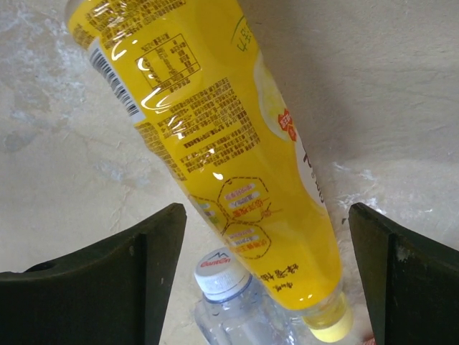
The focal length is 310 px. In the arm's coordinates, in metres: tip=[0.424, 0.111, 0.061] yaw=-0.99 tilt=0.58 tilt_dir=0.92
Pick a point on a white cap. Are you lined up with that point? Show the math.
White cap: at (222, 276)
Spot straight below the gripper: (266, 209)
Gap right in the picture ~ -0.029 m
Gap up in the picture ~ -0.052 m
Picture right, in the arm's axes = (cos(yaw), sin(yaw)) = (cos(-0.99), sin(-0.99)) = (0.549, -0.836)
Picture up, in the arm's axes = (-sin(yaw), cos(yaw)) = (0.836, 0.549)
Move = gap right * picture right + gap up * picture up = -0.029 * (0.549, -0.836) + (-0.052) * (0.836, 0.549) = (-0.059, -0.004) m
Target = tip + move = (0.424, 0.111) + (-0.059, -0.004) = (0.365, 0.107) m
Distance to move = sqrt((-0.059)**2 + (-0.004)**2) = 0.059 m
Lined up (within 0.02 m)? 0.059 >= 0.02, so no
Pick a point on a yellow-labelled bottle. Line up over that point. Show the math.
Yellow-labelled bottle: at (171, 48)
Spot straight below the gripper: (266, 209)
Gap right in the picture ~ -0.029 m
Gap up in the picture ~ 0.071 m
Picture right, in the arm's axes = (cos(yaw), sin(yaw)) = (cos(-0.99), sin(-0.99)) = (0.549, -0.836)
Picture up, in the arm's axes = (-sin(yaw), cos(yaw)) = (0.836, 0.549)
Move = gap right * picture right + gap up * picture up = -0.029 * (0.549, -0.836) + 0.071 * (0.836, 0.549) = (0.043, 0.063) m
Target = tip + move = (0.424, 0.111) + (0.043, 0.063) = (0.467, 0.174) m
Distance to move = sqrt(0.043**2 + 0.063**2) = 0.076 m
Lined up before moving (within 0.02 m)? 0.076 >= 0.02, so no
